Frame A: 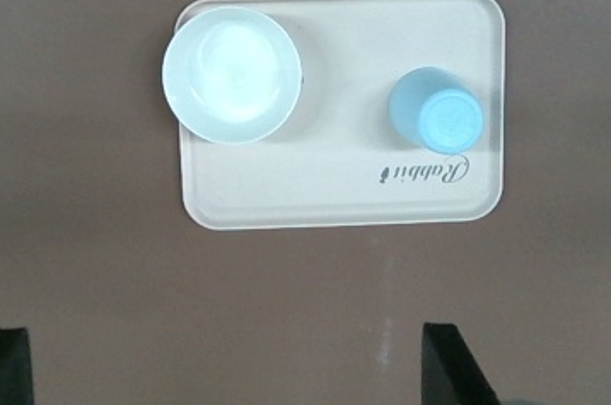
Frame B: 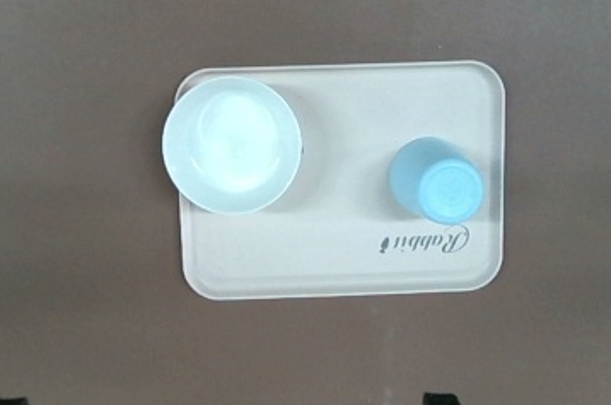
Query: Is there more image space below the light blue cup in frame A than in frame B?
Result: yes
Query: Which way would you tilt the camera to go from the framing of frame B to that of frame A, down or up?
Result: down
